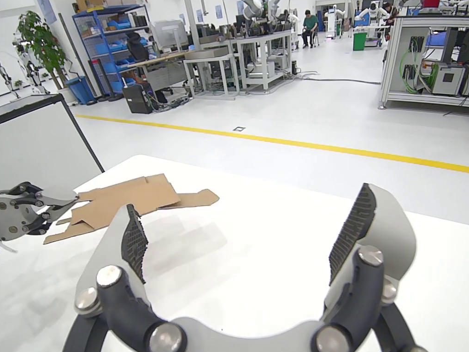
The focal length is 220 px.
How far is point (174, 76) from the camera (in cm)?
368.0
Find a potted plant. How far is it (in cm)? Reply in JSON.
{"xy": [34, 31], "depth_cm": 351.0}
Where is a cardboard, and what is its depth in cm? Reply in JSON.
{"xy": [150, 193], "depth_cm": 37.0}
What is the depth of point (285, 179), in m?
1.680
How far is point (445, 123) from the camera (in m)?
2.063
